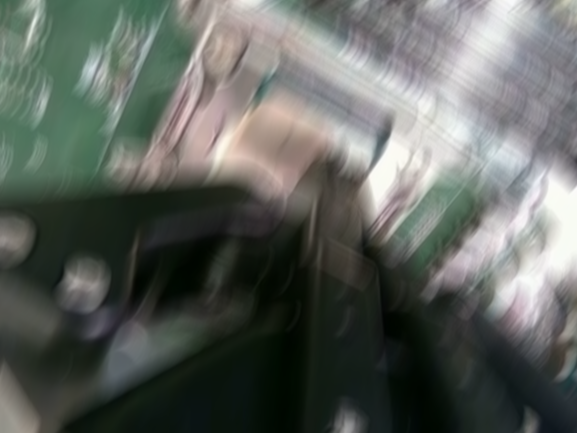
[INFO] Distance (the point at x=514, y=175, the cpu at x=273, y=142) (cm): 8.0
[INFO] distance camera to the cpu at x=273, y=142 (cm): 15.8
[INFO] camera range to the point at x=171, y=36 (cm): 14.9
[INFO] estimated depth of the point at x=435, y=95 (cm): 15.5
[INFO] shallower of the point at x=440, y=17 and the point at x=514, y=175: point at x=440, y=17
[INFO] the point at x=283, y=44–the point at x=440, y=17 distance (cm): 4.4
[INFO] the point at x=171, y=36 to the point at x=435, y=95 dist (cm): 7.9
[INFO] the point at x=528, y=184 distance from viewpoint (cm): 17.2
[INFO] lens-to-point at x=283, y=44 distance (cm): 14.6
